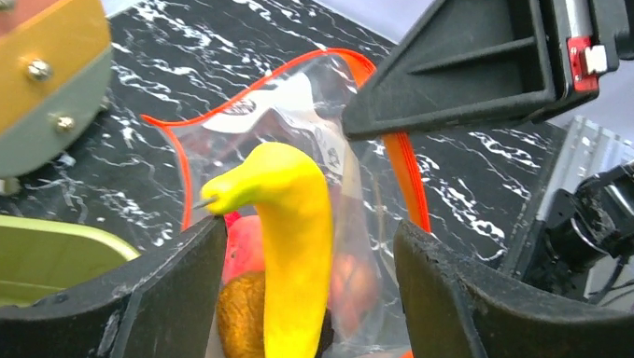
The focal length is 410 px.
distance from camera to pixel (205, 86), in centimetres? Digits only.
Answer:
59.8
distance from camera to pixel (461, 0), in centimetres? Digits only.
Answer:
16.5
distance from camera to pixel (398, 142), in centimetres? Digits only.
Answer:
17.3
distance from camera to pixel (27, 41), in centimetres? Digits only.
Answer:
36.8
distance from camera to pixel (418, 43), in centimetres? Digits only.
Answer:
16.6
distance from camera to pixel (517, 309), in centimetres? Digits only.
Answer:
6.6
